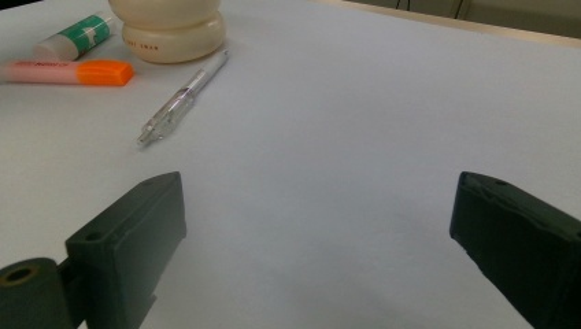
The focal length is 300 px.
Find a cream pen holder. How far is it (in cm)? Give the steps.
Location: (174, 29)
Endpoints: (122, 31), (225, 31)
Size in the image = 225 - 122 = 103 px
True size ~ 9.4 cm
Depth = focal length * true size / size in the image = 300 * 9.4 / 103 = 27.4 cm
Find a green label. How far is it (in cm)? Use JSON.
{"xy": [88, 33], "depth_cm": 30.9}
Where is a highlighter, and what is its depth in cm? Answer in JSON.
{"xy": [91, 71], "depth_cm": 25.5}
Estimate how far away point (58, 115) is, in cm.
22.9
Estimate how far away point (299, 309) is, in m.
0.123
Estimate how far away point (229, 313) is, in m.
0.122
